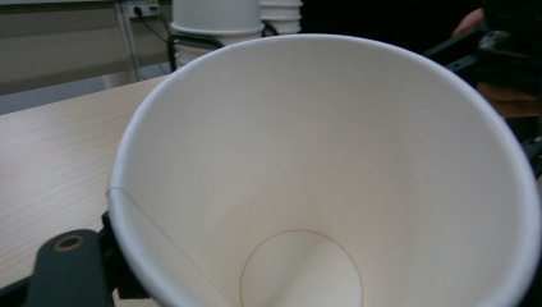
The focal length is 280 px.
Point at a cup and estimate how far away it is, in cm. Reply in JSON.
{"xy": [320, 178], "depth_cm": 14.2}
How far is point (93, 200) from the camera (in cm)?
25.3
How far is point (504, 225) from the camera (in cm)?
5.9
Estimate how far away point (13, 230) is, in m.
0.22
